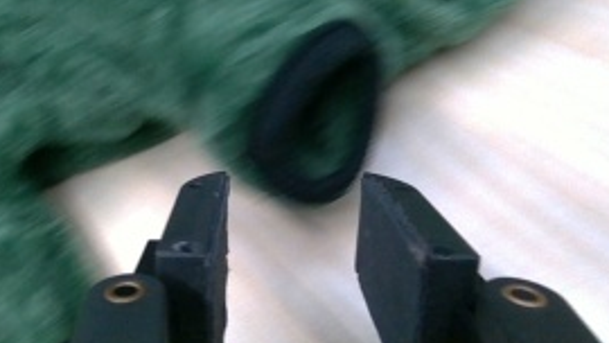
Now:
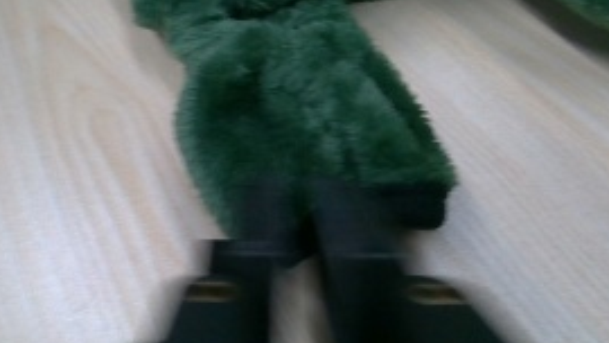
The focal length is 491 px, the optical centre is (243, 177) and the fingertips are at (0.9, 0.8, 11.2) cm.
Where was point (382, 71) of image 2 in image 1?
[61, 270]
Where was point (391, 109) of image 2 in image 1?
[54, 320]
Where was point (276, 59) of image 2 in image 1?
out of view
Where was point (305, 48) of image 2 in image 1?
out of view
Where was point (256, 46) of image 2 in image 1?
out of view
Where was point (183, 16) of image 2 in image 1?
out of view
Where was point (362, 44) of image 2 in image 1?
[45, 241]
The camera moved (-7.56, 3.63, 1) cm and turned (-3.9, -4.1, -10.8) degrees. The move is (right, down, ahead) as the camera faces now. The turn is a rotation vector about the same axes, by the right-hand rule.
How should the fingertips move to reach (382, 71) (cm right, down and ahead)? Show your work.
In image 1: (61, 270)
Lens distortion: small
Corrected for the turn = (61, 270) rotated by (3.9, 4.1, 10.8) degrees = (91, 203)
Disparity in x = 91 - 382 = -291 px
Pixels from centre = 91 - 243 = -152 px
Depth = (focal length * move right - pixels from centre * move ahead) / disparity = (491 * (-7.56) - (-152) * 1) / (-291) = (-3711.96 - (-152)) / (-291) = -3559.96 / (-291) = 12.2 cm
Right of the camera = (x - centre x) * depth / focal length = (382 - 243) * 12.2 / 491 = 3.5 cm
Down from the camera = (y - centre y) * depth / focal length = (71 - 177) * 12.2 / 491 = -2.6 cm
Offset = (right, down, depth) - fingertips = (3.5, -2.6, 12.2) - (0.9, 0.8, 11.2) = (2.6, -3.4, 1.0) cm
Is that point where the fingertips would close? no
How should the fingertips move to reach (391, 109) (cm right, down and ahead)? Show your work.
In image 1: (54, 320)
Lens distortion: small
Corrected for the turn = (54, 320) rotated by (3.9, 4.1, 10.8) degrees = (76, 248)
Disparity in x = 76 - 391 = -315 px
Pixels from centre = 76 - 243 = -167 px
Depth = (focal length * move right - pixels from centre * move ahead) / disparity = (491 * (-7.56) - (-167) * 1) / (-315) = (-3711.96 - (-167)) / (-315) = -3544.96 / (-315) = 11.3 cm
Right of the camera = (x - centre x) * depth / focal length = (391 - 243) * 11.3 / 491 = 3.4 cm
Down from the camera = (y - centre y) * depth / focal length = (109 - 177) * 11.3 / 491 = -1.6 cm
Offset = (right, down, depth) - fingertips = (3.4, -1.6, 11.3) - (0.9, 0.8, 11.2) = (2.5, -2.4, 0.1) cm
Is that point where the fingertips would close? no
